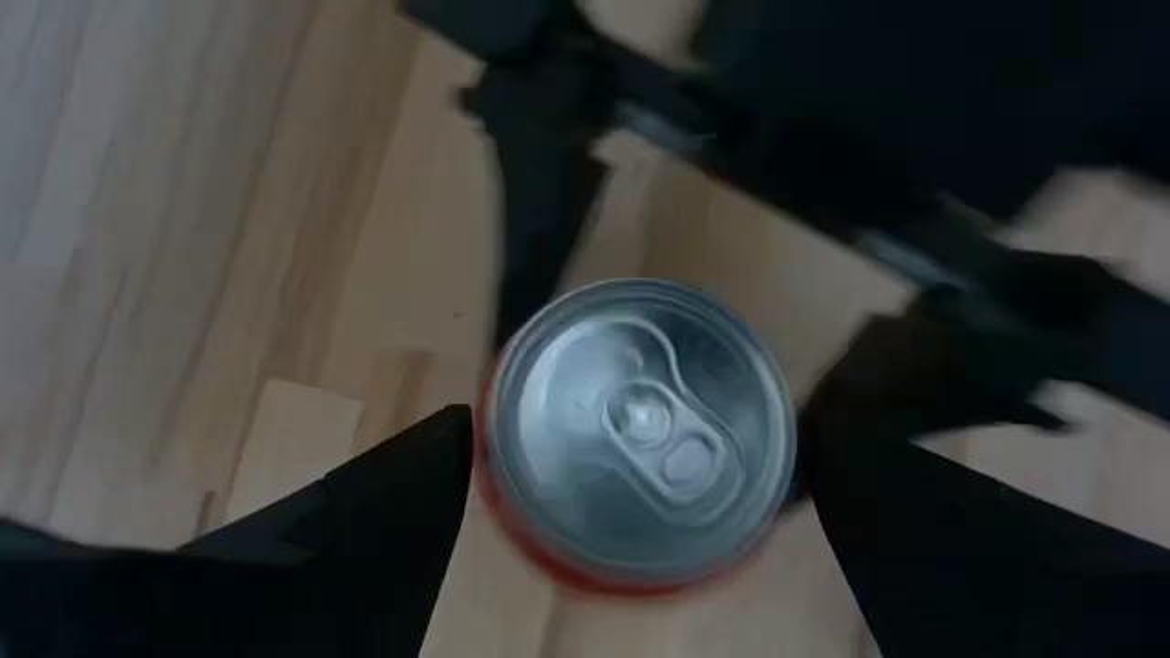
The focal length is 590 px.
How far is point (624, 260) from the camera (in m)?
0.233
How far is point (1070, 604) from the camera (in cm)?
5.5
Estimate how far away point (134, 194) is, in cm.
24.4
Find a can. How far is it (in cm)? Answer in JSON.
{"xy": [635, 428], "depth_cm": 9.1}
